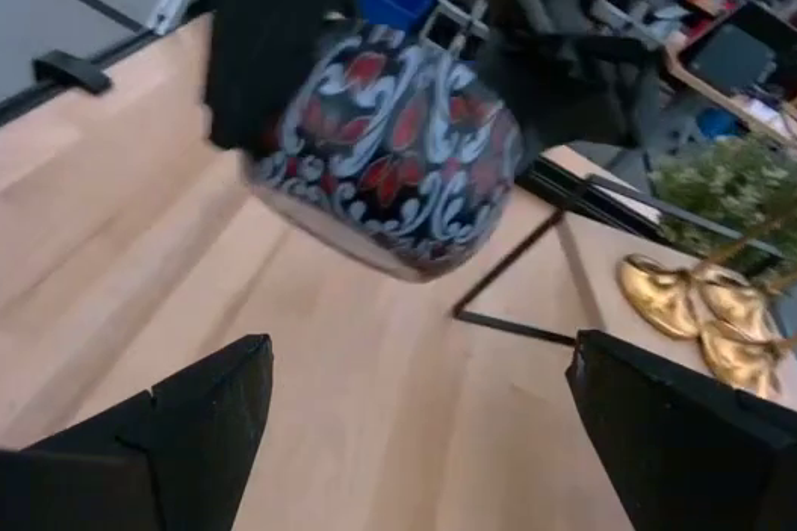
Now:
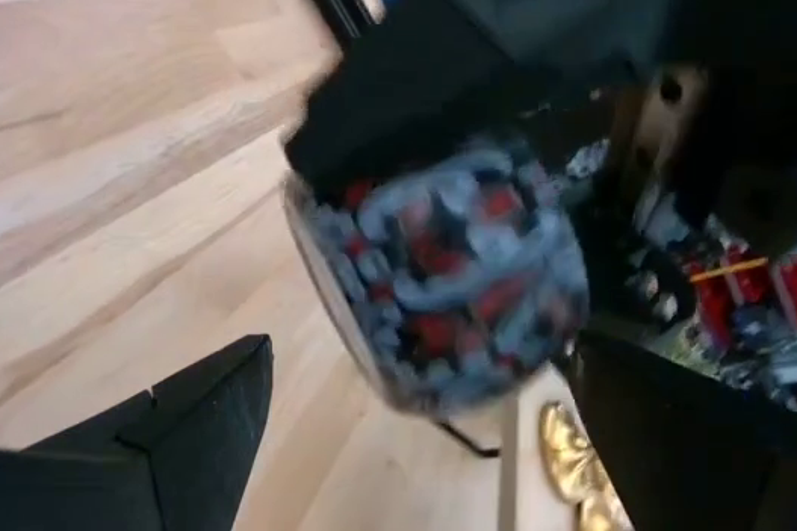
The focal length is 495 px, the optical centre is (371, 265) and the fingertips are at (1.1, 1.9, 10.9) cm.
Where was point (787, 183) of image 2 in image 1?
out of view
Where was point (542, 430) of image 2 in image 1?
[623, 286]
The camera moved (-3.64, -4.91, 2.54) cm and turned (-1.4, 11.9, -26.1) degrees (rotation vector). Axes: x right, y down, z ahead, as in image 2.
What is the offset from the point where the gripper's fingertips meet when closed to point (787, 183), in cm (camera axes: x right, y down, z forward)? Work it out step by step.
Same point in image 1: out of view, so can't triangulate
Estimated depth: about 9.7 cm
Right of the camera = (x - centre x) * depth / focal length = (787 - 371) * 9.7 / 495 = 8.2 cm
Down from the camera = (y - centre y) * depth / focal length = (183 - 265) * 9.7 / 495 = -1.6 cm
From the fingertips = (right, down, depth) - fingertips = (8.2, -1.6, 9.7) - (1.1, 1.9, 10.9) = (7.1, -3.5, -1.2) cm
If I closed now, would that point be between the fingertips? no
